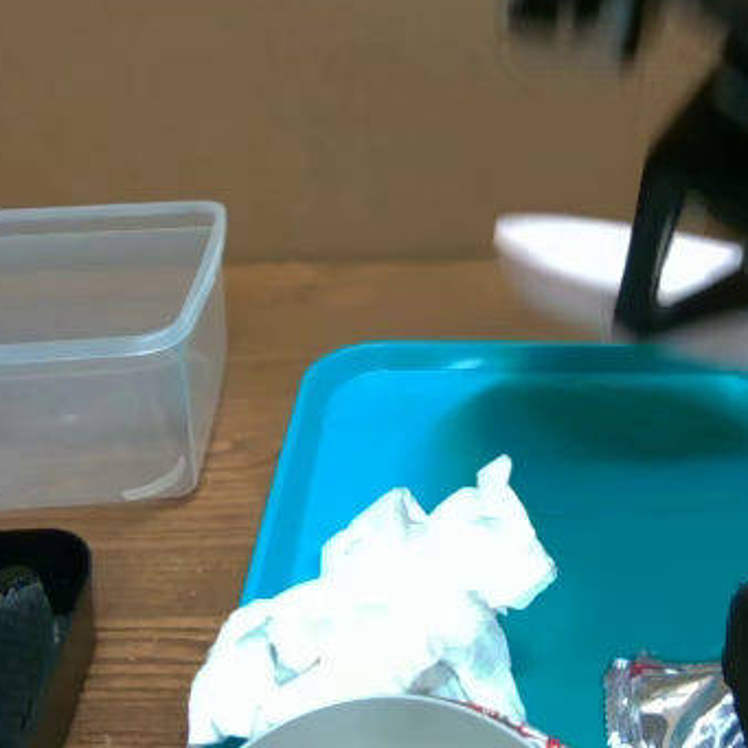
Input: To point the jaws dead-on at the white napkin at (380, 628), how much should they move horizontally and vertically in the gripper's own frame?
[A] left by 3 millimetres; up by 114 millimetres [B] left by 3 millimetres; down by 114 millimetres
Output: [B] left by 3 millimetres; down by 114 millimetres
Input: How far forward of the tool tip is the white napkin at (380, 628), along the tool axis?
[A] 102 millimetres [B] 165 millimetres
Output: [A] 102 millimetres
